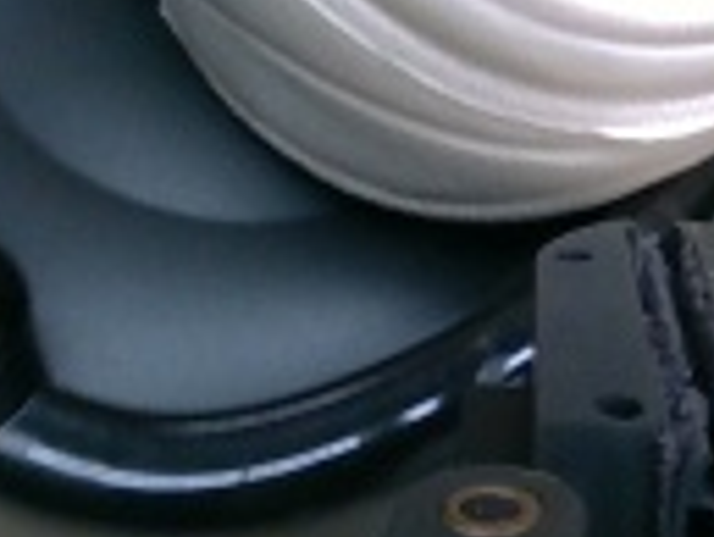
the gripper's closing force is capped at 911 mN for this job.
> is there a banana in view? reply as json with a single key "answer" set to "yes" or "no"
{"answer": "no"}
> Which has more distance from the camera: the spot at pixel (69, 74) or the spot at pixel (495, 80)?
The spot at pixel (69, 74).
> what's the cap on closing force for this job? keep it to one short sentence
the closing force is capped at 911 mN.
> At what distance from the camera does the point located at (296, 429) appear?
Approximately 0.132 metres.
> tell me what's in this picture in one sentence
a close, blurry view of a pale ridged object over a dark grey surface with a glossy black curved edge, with a dark gripper part at the lower right.
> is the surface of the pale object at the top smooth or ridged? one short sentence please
it's ridged, with curved lines running along it.
